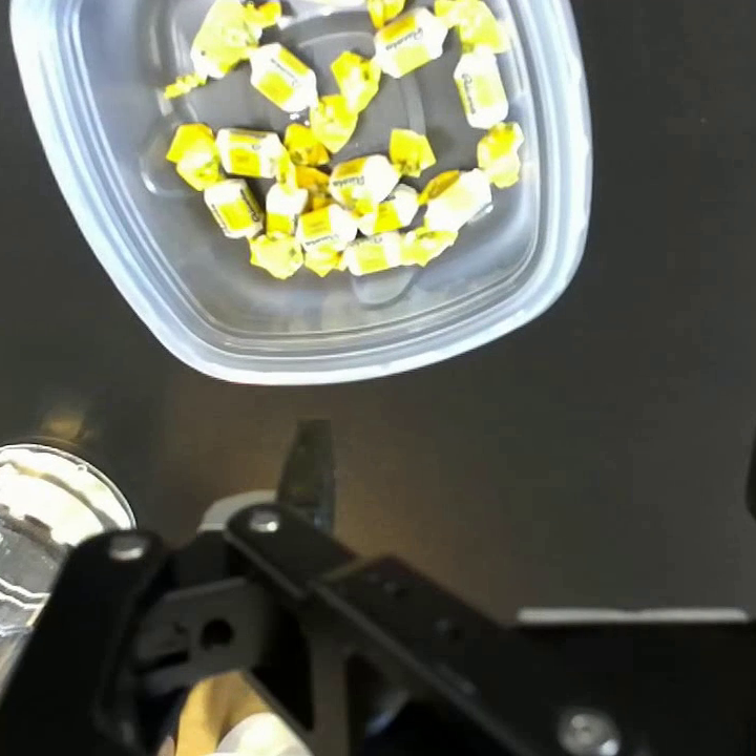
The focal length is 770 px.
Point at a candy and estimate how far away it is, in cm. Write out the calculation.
Position in the image: (232, 203)
Endpoints: (221, 182), (250, 236)
Apparent size = sqrt((250 - 221)**2 + (236 - 182)**2) = 61 px
Actual size ~ 2.4 cm
Distance from the camera = focal length * actual size / apparent size = 770 * 2.4 / 61 = 30.3 cm
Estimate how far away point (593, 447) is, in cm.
35.2
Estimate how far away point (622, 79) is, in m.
0.274
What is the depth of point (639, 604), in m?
0.394
